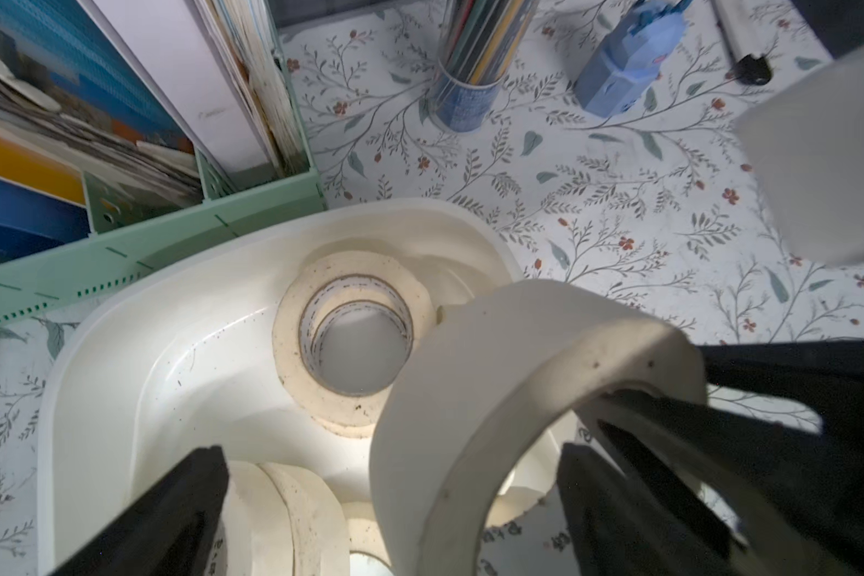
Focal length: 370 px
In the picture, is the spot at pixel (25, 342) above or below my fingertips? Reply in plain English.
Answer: The spot at pixel (25, 342) appears above the fingertips in the picture.
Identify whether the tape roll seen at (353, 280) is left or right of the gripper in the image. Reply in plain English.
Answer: Confirmed: left.
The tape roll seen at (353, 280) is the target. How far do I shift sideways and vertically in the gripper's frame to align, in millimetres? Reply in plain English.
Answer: The gripper should go 26 mm to the left and 54 mm down.
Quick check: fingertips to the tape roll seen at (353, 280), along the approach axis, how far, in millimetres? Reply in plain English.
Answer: Looks like 180 mm.
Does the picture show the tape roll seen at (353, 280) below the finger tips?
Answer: No.
